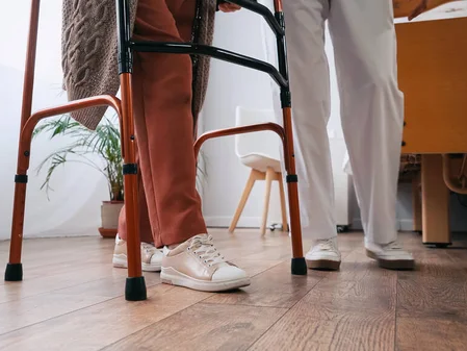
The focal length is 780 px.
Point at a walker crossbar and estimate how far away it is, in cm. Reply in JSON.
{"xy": [213, 54], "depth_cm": 186.3}
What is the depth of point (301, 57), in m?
2.43
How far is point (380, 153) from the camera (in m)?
2.44
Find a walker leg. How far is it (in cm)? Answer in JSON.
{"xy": [130, 196], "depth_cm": 175.7}
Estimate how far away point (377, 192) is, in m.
2.45
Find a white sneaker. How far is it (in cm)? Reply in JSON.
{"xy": [201, 267], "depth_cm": 190.5}
